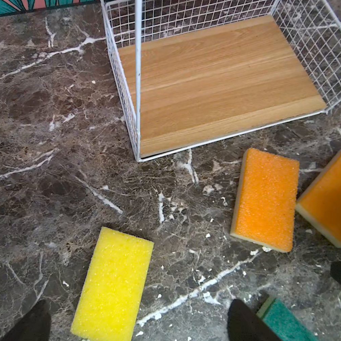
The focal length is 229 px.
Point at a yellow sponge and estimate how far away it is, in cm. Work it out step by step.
Location: (112, 289)
Edge pixels: (85, 281), (141, 297)
Span in the image = √((141 − 85)² + (297 − 281)²) = 58 px
True span ≈ 6.8 cm
Depth = focal length × true span ÷ span in the image = 229 × 6.8 ÷ 58 = 26.8 cm
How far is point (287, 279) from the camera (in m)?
0.285
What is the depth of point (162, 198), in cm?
31.9
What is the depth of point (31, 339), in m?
0.078
